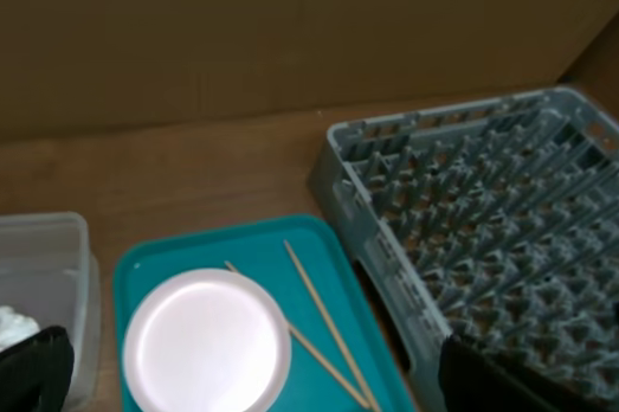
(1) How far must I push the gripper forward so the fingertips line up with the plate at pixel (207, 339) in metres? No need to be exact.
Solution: 0.27m or so.
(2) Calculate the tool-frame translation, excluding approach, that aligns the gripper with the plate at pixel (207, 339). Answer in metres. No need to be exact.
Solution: You'd move 0.06m to the left and 0.26m down.
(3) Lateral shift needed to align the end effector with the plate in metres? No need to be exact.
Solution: 0.06m to the left, roughly.
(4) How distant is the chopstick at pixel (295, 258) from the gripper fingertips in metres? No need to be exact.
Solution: I'd put it at 0.44m.
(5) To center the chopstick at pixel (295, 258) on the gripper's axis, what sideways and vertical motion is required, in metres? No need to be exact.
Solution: Go 0.05m to the right and 0.22m down.
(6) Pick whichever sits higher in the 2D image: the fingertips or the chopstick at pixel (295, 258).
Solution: In the 2D image, the chopstick at pixel (295, 258) appears higher than the fingertips.
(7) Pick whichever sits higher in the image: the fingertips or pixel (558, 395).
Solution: The fingertips are higher in the image.
